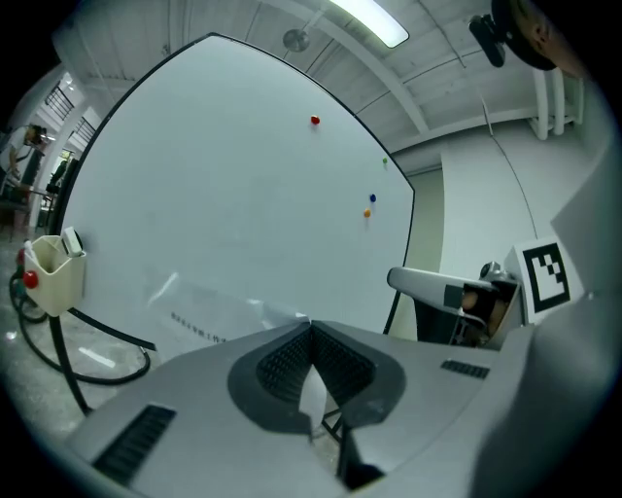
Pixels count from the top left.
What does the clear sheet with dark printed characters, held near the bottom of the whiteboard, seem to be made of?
It seems to be made of thin, transparent plastic.
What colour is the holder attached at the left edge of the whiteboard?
The holder is cream or pale yellow.
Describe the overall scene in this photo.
A fisheye view shows a gripper with dark textured fingertips in front of a large whiteboard dotted with a few colourful magnets. A holder hangs at the board's left edge, and a black-and-white square marker is visible on the right. The room has a white ceiling with a bright light, and a person can be seen in the background at the far left.
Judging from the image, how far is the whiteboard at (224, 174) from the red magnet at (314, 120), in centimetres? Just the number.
32.8
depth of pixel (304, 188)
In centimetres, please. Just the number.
37.6
